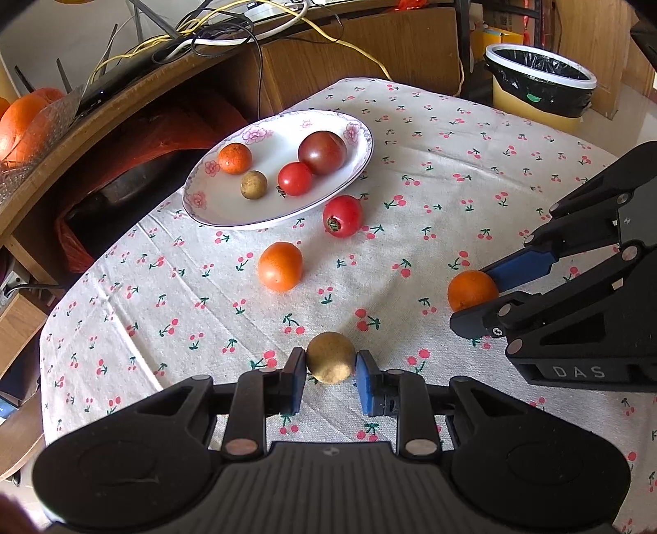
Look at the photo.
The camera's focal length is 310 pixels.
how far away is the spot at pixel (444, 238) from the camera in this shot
20.9 cm
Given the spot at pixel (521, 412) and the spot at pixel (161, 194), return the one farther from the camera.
The spot at pixel (161, 194)
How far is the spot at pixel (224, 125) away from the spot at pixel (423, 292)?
44.2 cm
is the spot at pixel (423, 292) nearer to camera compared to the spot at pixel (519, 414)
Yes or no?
No
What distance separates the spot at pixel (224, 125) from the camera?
44.3 cm
